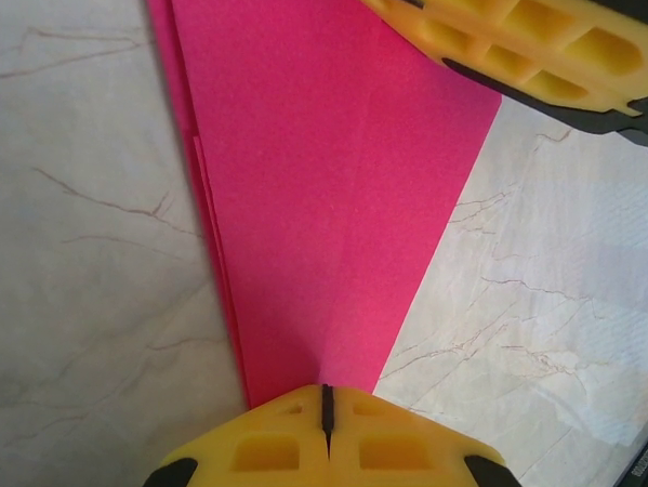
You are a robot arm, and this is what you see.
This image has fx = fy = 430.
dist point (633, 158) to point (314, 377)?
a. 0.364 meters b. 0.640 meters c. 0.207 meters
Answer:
c.
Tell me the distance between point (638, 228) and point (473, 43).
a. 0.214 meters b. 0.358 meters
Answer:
a.
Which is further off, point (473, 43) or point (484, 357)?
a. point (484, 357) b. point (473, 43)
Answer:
a.
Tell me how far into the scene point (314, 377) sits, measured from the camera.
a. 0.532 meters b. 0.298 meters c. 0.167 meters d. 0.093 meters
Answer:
d.
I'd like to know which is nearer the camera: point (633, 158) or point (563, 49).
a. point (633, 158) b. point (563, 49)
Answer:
b.
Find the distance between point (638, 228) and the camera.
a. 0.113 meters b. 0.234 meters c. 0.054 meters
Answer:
b.
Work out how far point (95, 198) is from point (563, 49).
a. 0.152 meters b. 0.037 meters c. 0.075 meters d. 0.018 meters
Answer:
c.
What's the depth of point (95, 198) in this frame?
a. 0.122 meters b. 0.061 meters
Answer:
b.
